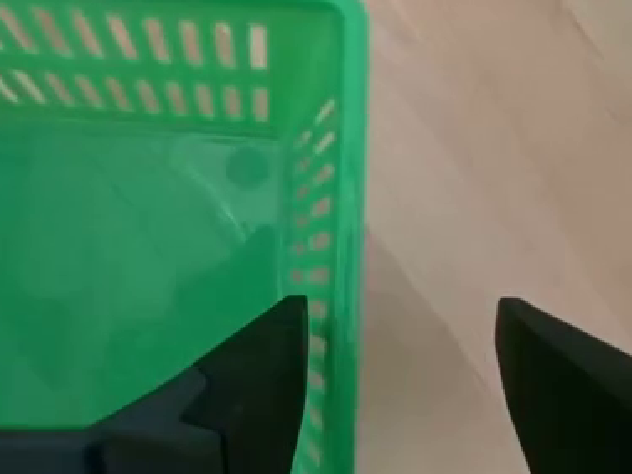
Q: Is the camera more than 20 centimeters away from point (341, 407)?
A: No
Q: What is the depth value of point (527, 372), in centimeters?
A: 8.8 centimeters
Q: Checking: how far is point (590, 66) from point (59, 37), in centimeters?
A: 17.8 centimeters
Q: Find the distance between point (59, 37) and the camera. Measure in centimeters.
A: 12.9 centimeters
Q: Nearer to camera: point (590, 66), or point (294, 141)?
A: Point (294, 141)
Q: Depth to point (203, 46), please. Measure in centimeters.
A: 12.8 centimeters
